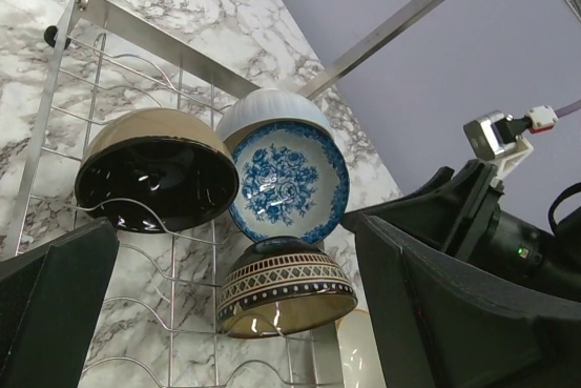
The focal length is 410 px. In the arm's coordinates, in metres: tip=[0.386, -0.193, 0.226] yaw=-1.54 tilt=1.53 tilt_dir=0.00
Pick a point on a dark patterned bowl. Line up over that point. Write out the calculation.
Dark patterned bowl: at (285, 288)
Spot straight below the gripper: (39, 344)
Error right in the image ≈ 0.115 m
Error up in the image ≈ 0.032 m
Image right, in the arm's axes = (cos(yaw), sin(yaw)) = (cos(-1.54), sin(-1.54)) = (0.031, -1.000)
Image up, in the arm's axes = (-sin(yaw), cos(yaw)) = (1.000, 0.031)
Move = error right · image right + error up · image up = 0.115 · (0.031, -1.000) + 0.032 · (1.000, 0.031) = (0.036, -0.114) m
Goal = tip + move = (0.386, -0.193) + (0.036, -0.114) = (0.422, -0.307) m
Distance to move = √(0.036² + (-0.114)²) = 0.120 m
Lined up before the move (within 0.02 m)? 0.120 ≥ 0.02, so no
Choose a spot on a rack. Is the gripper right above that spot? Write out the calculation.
Rack: at (189, 367)
Spot straight below the gripper: (39, 344)
Error right in the image ≈ 0.122 m
Error up in the image ≈ 0.003 m
Image right, in the arm's axes = (cos(yaw), sin(yaw)) = (cos(-1.54), sin(-1.54)) = (0.031, -1.000)
Image up, in the arm's axes = (-sin(yaw), cos(yaw)) = (1.000, 0.031)
Move = error right · image right + error up · image up = 0.122 · (0.031, -1.000) + 0.003 · (1.000, 0.031) = (0.007, -0.122) m
Goal = tip + move = (0.386, -0.193) + (0.007, -0.122) = (0.393, -0.315) m
Distance to move = √(0.007² + (-0.122)²) = 0.122 m
Lined up (within 0.02 m)? 0.122 ≥ 0.02, so no
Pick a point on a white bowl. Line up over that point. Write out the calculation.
White bowl: at (262, 107)
Spot straight below the gripper: (39, 344)
Error right in the image ≈ 0.088 m
Error up in the image ≈ 0.182 m
Image right, in the arm's axes = (cos(yaw), sin(yaw)) = (cos(-1.54), sin(-1.54)) = (0.031, -1.000)
Image up, in the arm's axes = (-sin(yaw), cos(yaw)) = (1.000, 0.031)
Move = error right · image right + error up · image up = 0.088 · (0.031, -1.000) + 0.182 · (1.000, 0.031) = (0.185, -0.082) m
Goal = tip + move = (0.386, -0.193) + (0.185, -0.082) = (0.571, -0.275) m
Distance to move = √(0.185² + (-0.082)²) = 0.202 m
Lined up before the move (within 0.02 m)? 0.202 ≥ 0.02, so no
